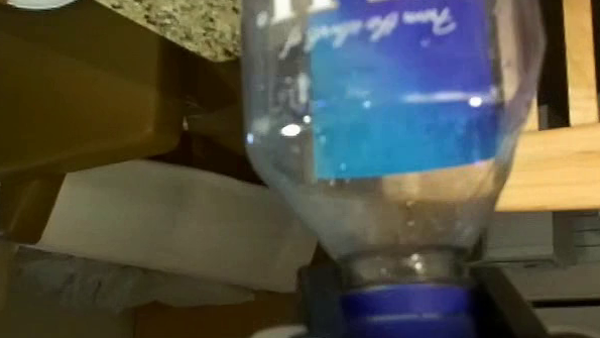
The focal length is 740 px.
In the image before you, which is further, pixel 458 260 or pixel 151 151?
pixel 151 151

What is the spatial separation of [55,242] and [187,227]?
41.5 centimetres

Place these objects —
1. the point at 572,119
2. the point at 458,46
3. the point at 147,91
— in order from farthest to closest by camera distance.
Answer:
1. the point at 147,91
2. the point at 572,119
3. the point at 458,46

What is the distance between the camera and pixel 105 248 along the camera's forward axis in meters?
2.137

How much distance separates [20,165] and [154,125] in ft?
1.392

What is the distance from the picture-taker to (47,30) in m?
1.851

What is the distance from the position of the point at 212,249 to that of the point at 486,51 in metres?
2.241

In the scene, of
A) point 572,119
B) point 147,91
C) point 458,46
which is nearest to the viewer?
point 458,46

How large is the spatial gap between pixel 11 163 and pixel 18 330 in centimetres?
217.8

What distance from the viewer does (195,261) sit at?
2366 mm

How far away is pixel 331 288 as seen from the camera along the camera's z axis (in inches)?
6.03

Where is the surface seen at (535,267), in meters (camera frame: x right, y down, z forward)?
(0.985, 0.417, 3.103)

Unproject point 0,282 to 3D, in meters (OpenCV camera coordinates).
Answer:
(-1.003, 0.377, 2.415)

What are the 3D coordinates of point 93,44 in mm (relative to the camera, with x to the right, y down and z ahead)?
(-480, -285, 1733)

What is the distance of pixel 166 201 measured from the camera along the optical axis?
86.34 inches

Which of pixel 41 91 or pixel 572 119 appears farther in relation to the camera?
pixel 41 91

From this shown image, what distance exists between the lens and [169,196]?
7.214 feet

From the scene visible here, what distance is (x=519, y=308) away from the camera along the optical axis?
0.145 m

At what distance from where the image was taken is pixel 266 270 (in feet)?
8.393

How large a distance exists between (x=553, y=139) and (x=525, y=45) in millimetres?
415

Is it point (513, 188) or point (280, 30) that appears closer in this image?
point (280, 30)

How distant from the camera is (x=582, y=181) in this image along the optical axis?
0.555 metres
